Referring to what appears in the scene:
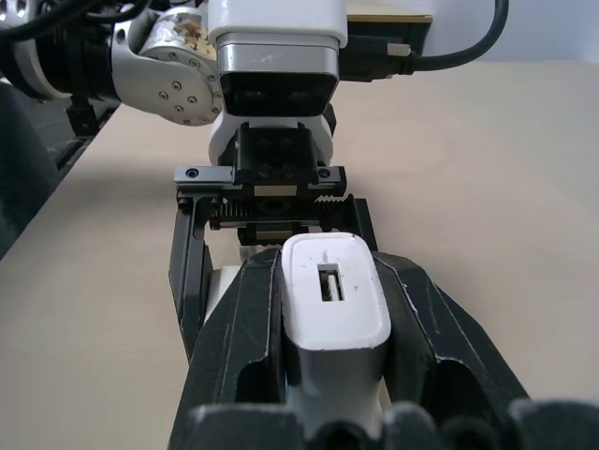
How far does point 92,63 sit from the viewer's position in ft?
0.70

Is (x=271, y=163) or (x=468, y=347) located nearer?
(x=468, y=347)

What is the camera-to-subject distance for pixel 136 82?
0.22m

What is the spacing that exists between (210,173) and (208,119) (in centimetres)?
9.5

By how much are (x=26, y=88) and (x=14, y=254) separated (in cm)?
9.9

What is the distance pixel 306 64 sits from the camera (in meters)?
0.12

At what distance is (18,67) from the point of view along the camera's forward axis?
0.679 feet

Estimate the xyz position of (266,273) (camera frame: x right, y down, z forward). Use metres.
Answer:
(-0.006, 0.011, 0.080)

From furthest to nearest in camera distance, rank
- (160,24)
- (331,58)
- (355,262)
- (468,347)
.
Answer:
(160,24)
(331,58)
(355,262)
(468,347)

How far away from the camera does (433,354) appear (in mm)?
60

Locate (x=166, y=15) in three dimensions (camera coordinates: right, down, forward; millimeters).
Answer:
(-76, -124, 218)

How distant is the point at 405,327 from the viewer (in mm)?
68

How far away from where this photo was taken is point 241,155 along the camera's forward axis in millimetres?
156

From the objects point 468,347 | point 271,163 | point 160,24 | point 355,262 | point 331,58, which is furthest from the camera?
point 160,24

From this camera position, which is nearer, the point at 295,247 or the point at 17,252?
the point at 295,247

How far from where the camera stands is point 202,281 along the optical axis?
0.13 m

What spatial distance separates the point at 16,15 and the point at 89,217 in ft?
0.39

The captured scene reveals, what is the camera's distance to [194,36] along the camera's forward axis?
21.1 centimetres

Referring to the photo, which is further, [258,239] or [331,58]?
[258,239]

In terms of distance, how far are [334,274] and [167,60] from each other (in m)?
0.18

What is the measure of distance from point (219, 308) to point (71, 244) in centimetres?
20.0

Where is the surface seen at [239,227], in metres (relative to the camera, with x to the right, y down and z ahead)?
(-0.026, 0.002, 0.173)
